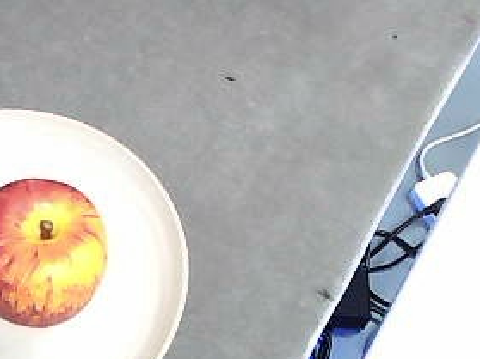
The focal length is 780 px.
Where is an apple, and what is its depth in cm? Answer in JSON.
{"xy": [36, 236], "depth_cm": 40.6}
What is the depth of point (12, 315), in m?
0.413
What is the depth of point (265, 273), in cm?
46.1
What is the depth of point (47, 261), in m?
0.401
